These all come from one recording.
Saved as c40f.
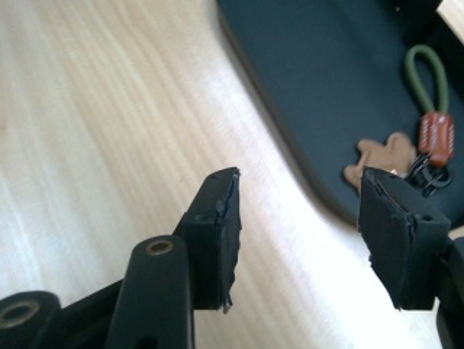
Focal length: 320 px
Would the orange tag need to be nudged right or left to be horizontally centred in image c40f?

Left.

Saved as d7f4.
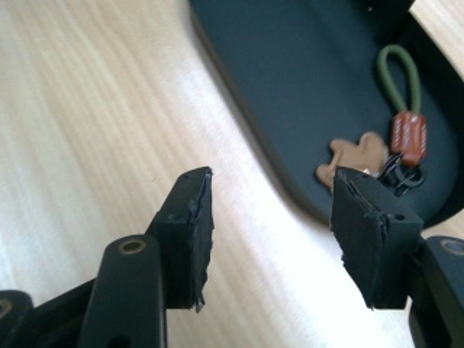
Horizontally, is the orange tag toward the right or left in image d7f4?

Right.

